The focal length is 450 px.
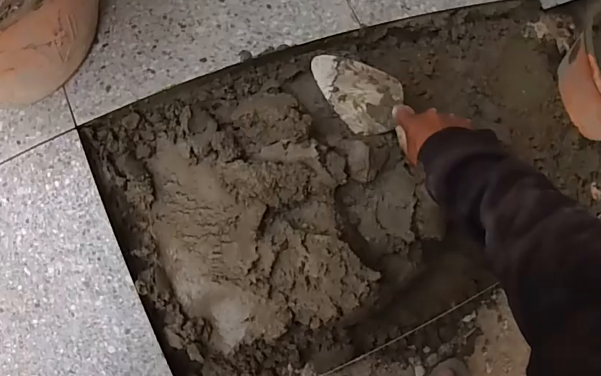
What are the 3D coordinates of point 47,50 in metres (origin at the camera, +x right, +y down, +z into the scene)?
(-0.255, -0.153, 0.399)

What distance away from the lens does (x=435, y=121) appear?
1.518 feet

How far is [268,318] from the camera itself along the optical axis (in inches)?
20.55

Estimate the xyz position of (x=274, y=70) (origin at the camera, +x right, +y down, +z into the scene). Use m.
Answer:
(-0.031, -0.157, 0.584)

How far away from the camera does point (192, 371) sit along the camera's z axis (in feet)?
1.718

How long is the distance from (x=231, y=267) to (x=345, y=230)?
0.145m

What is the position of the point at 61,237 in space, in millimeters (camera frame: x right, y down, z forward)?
(-280, 53, 471)

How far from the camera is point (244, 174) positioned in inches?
20.03

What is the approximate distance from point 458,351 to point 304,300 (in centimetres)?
28.9

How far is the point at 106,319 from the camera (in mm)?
469

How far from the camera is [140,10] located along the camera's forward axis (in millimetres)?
535

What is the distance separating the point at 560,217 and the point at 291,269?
314 millimetres

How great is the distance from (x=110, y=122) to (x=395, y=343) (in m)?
0.481

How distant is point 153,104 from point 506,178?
0.419m

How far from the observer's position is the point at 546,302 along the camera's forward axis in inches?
11.62

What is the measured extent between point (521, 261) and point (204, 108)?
40.9 centimetres

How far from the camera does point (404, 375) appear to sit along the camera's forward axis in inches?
23.52

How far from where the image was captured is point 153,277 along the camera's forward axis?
501 millimetres
